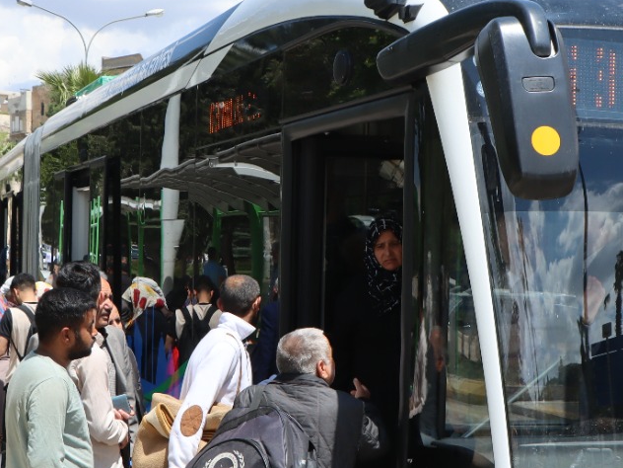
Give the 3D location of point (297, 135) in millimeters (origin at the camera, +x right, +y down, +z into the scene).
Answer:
(-64, -439, 5821)

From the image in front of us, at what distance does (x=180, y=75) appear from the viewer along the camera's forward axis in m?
8.17

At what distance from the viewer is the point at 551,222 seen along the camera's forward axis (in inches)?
173

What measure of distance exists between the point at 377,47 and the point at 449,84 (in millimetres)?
737

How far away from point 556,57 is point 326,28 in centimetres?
197

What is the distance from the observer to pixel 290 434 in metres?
4.33

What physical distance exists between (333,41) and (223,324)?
1285 millimetres

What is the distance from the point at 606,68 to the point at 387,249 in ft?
4.18

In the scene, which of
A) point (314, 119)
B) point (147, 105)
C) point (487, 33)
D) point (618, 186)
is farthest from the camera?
point (147, 105)

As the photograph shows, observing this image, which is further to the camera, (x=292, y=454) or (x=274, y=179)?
(x=274, y=179)

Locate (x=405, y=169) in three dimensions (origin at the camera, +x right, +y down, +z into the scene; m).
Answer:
(0.34, -0.23, 4.70)

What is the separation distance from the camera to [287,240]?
227 inches

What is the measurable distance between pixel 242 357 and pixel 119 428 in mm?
627

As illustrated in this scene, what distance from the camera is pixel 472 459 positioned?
4.32m

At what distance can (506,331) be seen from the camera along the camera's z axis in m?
4.30

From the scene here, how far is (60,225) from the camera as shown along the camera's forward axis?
40.9 ft

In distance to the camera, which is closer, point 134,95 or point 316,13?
point 316,13

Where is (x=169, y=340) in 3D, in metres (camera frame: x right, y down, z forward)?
(-0.86, 0.64, 7.78)

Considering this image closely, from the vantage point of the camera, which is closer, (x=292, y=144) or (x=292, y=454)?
(x=292, y=454)

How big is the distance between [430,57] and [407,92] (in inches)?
14.8

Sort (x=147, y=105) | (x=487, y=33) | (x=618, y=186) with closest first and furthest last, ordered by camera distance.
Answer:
1. (x=487, y=33)
2. (x=618, y=186)
3. (x=147, y=105)

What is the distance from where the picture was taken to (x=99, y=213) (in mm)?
10639

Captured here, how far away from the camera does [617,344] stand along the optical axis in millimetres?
4359
